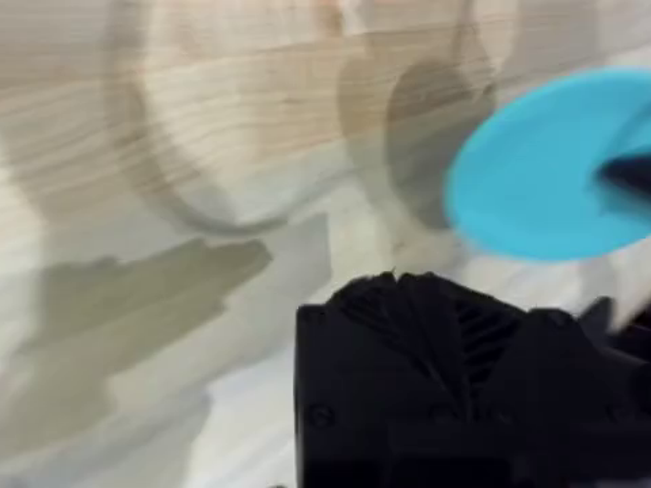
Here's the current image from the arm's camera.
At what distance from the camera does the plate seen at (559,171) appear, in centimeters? 24.4 centimeters or so.
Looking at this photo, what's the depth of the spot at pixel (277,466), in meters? I'd say 0.279 meters.
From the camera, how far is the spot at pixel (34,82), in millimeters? Looks like 153 millimeters.
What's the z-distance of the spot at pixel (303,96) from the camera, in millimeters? Around 226 millimeters.
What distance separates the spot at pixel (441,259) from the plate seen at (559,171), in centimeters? Roughly 10.5 centimeters in a straight line.
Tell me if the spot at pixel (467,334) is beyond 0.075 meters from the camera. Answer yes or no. yes
